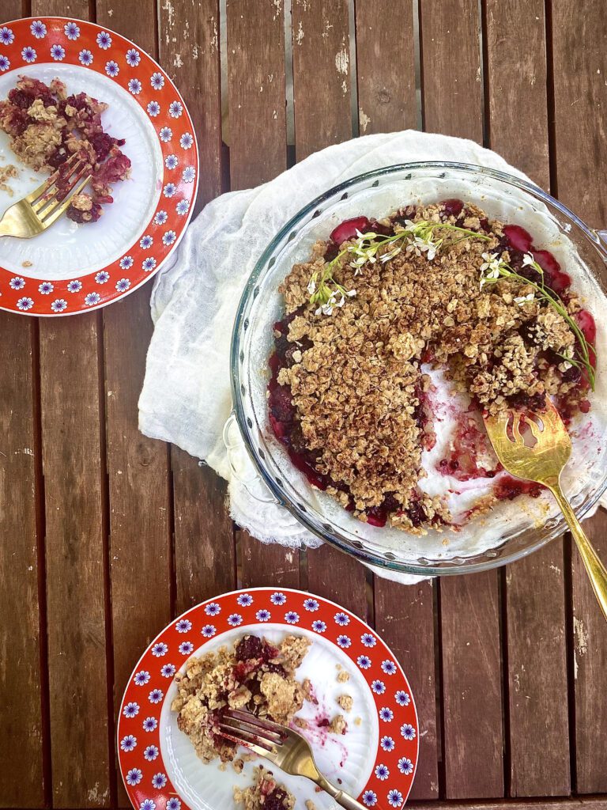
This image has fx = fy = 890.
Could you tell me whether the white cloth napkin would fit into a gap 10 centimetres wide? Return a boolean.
false

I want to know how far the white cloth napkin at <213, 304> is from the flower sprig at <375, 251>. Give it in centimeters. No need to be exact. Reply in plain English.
Estimated: 12 centimetres.

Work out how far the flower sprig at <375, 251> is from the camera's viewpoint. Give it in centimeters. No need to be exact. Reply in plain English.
Approximately 54 centimetres.

